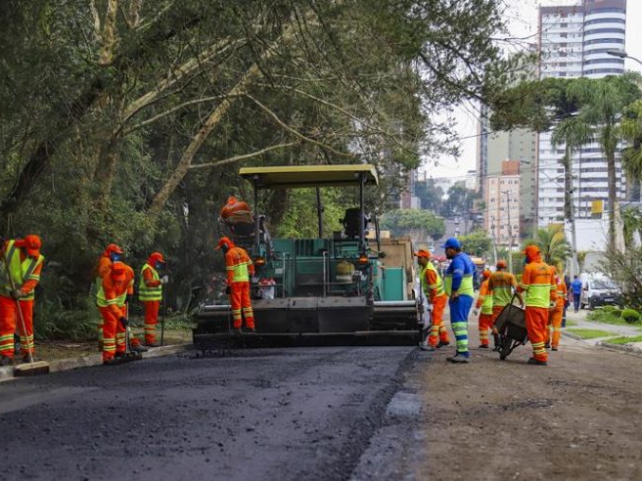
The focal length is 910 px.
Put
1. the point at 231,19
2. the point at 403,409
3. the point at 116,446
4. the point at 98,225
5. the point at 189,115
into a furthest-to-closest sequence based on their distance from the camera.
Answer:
the point at 189,115, the point at 98,225, the point at 231,19, the point at 403,409, the point at 116,446

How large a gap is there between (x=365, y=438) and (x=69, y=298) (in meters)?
12.3

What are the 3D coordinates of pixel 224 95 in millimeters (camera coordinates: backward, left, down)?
(-14787, 1569, -2366)

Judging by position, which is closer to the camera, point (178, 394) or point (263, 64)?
point (178, 394)

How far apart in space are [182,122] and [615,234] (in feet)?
71.3

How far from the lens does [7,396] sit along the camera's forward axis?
8.99 m

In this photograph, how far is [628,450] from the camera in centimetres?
630

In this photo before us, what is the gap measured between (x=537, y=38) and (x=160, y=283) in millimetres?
7360

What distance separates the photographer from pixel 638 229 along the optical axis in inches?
1992

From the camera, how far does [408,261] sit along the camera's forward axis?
69.8 ft

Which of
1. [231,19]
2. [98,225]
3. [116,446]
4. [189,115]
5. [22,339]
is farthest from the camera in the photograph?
[189,115]

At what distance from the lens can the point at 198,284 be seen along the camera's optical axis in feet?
85.9

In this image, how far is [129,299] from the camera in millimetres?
14048

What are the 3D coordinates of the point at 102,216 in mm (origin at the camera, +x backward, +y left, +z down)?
(-15664, 3768, -413)

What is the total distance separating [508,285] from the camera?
14.7 meters

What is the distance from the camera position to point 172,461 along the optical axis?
5672 mm

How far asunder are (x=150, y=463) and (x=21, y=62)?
6.82 meters

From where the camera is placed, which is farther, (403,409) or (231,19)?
(231,19)

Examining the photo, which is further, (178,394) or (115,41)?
(115,41)

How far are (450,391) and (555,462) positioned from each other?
317 centimetres

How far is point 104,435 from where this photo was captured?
652 cm

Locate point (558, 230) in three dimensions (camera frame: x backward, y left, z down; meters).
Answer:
(-62.81, -16.46, -0.71)

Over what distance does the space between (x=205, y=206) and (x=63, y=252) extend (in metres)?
9.23
